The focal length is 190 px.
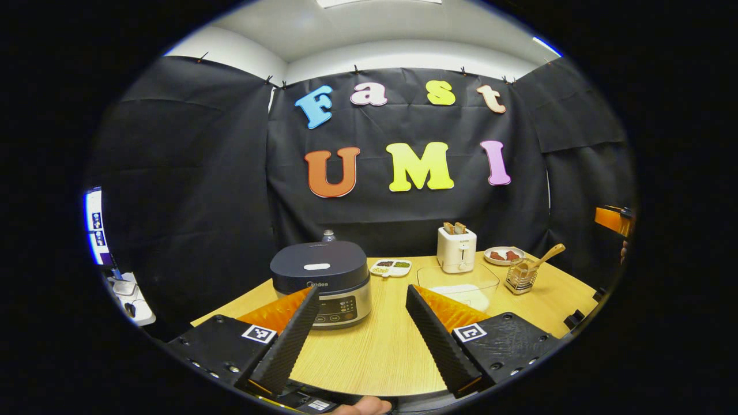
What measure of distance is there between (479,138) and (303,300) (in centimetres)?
117.0

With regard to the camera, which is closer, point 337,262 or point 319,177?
point 337,262

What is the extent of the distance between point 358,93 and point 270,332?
1.331 m

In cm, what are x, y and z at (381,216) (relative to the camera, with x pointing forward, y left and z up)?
(94.4, -6.8, -3.9)

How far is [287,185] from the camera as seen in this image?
1023mm

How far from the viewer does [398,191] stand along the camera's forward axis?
0.936m

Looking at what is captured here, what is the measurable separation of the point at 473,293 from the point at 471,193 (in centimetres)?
72.1

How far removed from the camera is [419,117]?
0.929 metres

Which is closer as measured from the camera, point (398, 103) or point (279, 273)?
point (279, 273)

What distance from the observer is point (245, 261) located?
0.808 meters

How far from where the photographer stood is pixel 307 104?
1.045 metres

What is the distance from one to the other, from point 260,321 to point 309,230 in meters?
0.968

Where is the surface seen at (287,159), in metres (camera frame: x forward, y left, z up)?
(1.030, 0.503, 0.352)

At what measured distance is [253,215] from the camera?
90.0 cm

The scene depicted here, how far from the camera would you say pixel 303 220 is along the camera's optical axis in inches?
39.77

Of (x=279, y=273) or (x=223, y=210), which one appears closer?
(x=279, y=273)

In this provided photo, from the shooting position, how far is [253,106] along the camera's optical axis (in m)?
0.856

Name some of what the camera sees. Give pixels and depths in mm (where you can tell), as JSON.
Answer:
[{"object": "wooden table", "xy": [380, 351]}, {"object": "rice cooker", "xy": [320, 282], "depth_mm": 292}]
